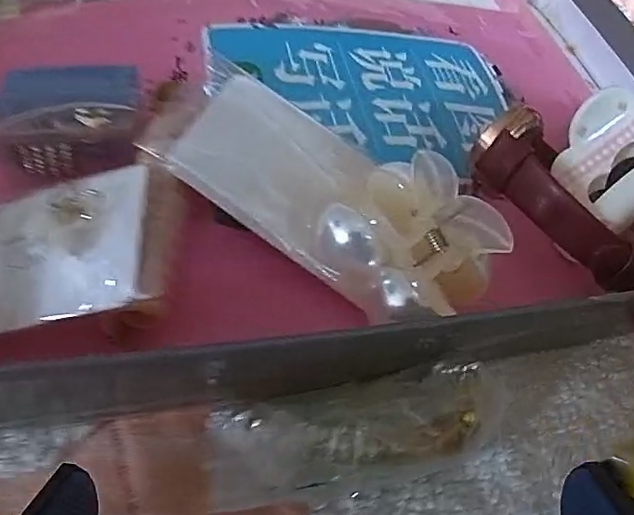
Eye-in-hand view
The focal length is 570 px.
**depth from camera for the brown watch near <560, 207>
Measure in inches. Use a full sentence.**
From the lens, the brown watch near <560, 207> is about 6.3 inches away.

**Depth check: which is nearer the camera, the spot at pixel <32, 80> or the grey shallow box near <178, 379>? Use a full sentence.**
Between the grey shallow box near <178, 379> and the spot at pixel <32, 80>, the nearer to the camera turns out to be the grey shallow box near <178, 379>.

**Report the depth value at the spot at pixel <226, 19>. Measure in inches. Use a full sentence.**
Seen from the camera, the spot at pixel <226, 19> lies at a depth of 8.7 inches.

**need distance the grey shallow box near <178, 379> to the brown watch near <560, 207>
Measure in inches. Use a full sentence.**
Taking depth into account, the grey shallow box near <178, 379> and the brown watch near <560, 207> are 4.6 inches apart.

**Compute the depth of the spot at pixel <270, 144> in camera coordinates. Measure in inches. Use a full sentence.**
The distance from the camera to the spot at pixel <270, 144> is 6.1 inches.

